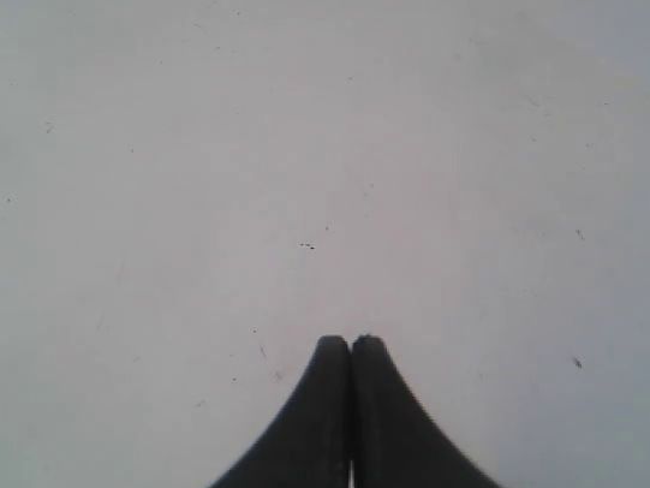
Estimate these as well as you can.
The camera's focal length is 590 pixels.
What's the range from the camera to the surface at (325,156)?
37.7 cm.
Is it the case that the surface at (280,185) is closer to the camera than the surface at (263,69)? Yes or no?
Yes.
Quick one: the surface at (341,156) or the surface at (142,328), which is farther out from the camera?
The surface at (341,156).
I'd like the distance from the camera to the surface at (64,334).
31.8 cm.
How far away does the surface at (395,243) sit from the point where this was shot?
32.0 cm.
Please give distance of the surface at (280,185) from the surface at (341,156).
4.4 cm.
